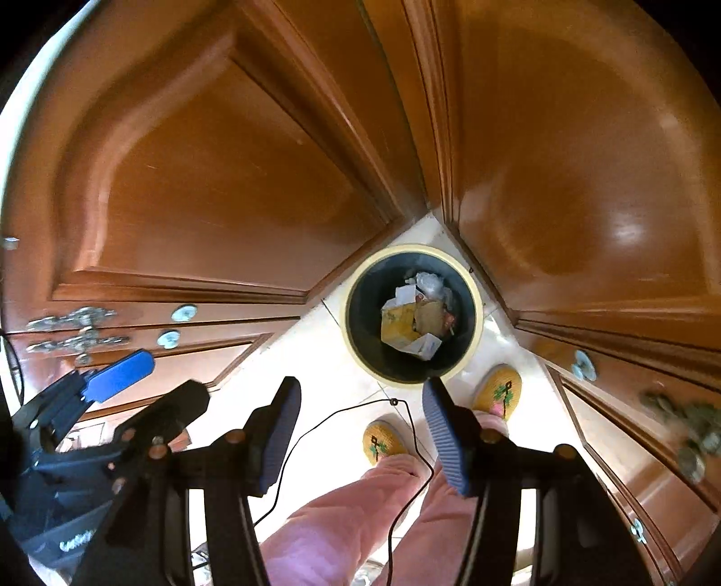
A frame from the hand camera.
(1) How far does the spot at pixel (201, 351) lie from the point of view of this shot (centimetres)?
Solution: 47.9 centimetres
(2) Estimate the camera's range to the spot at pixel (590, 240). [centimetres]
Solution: 11.8 centimetres
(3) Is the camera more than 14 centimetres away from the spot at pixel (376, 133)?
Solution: yes
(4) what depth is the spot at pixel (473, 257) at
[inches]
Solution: 21.0 inches
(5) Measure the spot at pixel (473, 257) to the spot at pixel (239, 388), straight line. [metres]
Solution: 0.793 metres
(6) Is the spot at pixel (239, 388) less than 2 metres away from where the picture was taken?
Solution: yes
